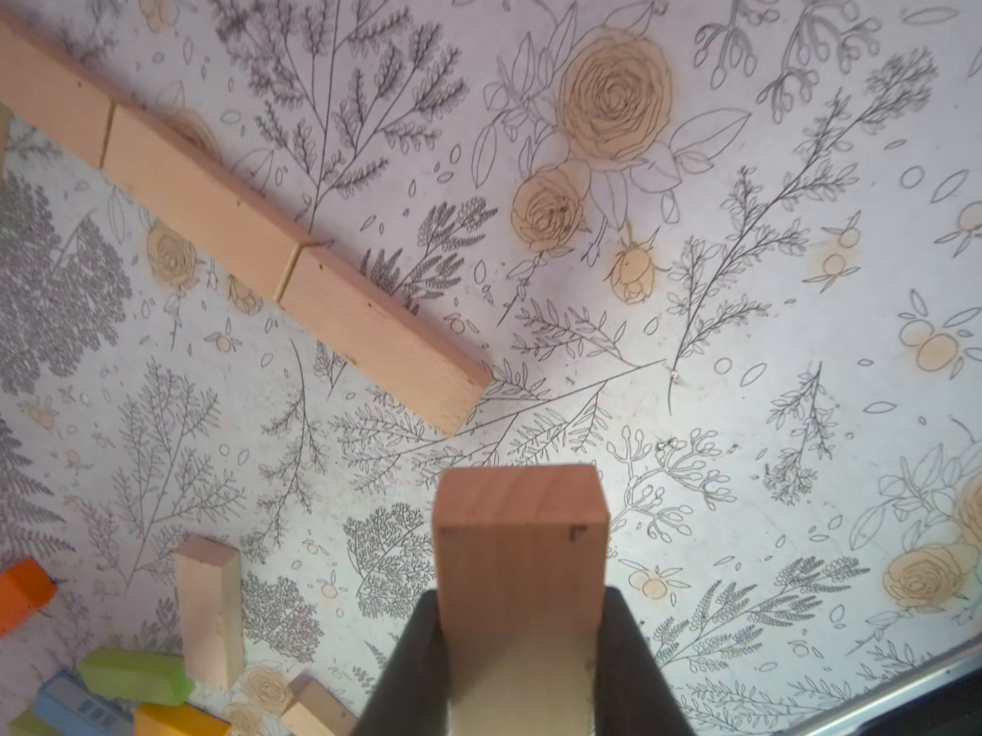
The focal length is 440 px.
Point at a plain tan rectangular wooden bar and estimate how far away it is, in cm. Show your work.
Position in the image: (520, 521)
Edge pixels: (439, 617), (600, 617)
Size in pixels = 600 - 439 = 161 px
Physical size ≈ 3.1 cm
Depth = focal length · physical size / size in pixels = 440 · 3.1 / 161 = 8.5 cm
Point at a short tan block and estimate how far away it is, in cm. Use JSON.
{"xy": [318, 721], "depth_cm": 25.9}
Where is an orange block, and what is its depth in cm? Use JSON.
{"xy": [21, 590], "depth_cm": 28.3}
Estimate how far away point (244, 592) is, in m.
0.263
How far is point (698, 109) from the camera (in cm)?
15.0
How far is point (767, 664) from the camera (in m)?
0.205
